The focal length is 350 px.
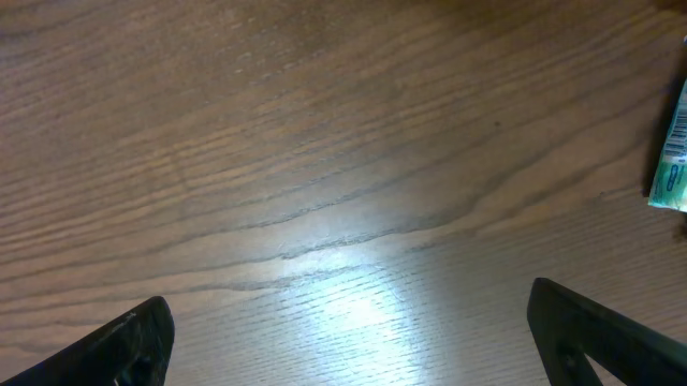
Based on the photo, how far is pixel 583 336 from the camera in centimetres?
7.3

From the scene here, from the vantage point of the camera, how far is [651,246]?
217 millimetres

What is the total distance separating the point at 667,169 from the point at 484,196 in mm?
99

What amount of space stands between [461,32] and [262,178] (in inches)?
5.61

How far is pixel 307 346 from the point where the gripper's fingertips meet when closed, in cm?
17.7

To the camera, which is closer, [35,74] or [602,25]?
[602,25]

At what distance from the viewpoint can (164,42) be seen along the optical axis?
0.200 metres

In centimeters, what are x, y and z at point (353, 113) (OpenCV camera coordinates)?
(0.8, -4.6, 20.5)

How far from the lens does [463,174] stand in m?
0.211

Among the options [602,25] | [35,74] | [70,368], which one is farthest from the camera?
[35,74]

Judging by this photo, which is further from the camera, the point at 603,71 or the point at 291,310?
the point at 291,310

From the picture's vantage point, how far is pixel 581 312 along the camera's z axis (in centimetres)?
7.4

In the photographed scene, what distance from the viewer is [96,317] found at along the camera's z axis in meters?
0.255

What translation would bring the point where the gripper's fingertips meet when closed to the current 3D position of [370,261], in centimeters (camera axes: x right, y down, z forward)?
(2.0, 1.1, 13.5)

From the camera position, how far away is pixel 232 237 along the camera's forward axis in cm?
23.1

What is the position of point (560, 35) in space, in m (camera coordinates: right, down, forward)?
(0.120, -0.085, 0.187)

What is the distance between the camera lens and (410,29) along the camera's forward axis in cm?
19.1

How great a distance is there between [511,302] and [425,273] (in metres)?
0.062

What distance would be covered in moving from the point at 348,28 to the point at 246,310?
0.643 feet

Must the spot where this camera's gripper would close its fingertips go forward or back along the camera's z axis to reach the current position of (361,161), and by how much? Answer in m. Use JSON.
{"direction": "forward", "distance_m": 0.117}

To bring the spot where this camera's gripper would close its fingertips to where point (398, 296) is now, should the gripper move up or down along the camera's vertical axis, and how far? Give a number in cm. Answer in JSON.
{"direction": "down", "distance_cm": 3.7}

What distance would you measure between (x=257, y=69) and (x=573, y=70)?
0.584ft

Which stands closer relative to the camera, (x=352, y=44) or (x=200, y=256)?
(x=352, y=44)

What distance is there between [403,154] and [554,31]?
0.342ft

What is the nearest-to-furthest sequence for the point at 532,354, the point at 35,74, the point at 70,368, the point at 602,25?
the point at 70,368, the point at 602,25, the point at 35,74, the point at 532,354

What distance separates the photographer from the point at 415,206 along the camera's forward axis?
0.218 m

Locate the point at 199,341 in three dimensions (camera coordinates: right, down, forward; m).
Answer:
(-0.104, 0.111, 0.256)
